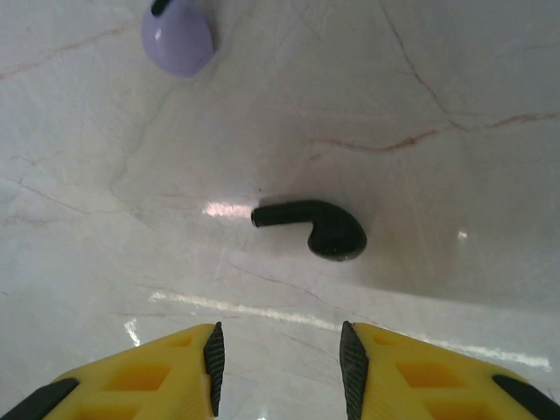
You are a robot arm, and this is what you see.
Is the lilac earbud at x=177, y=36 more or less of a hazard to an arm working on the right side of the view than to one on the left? less
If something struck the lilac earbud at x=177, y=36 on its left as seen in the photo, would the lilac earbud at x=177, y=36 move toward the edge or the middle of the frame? the middle
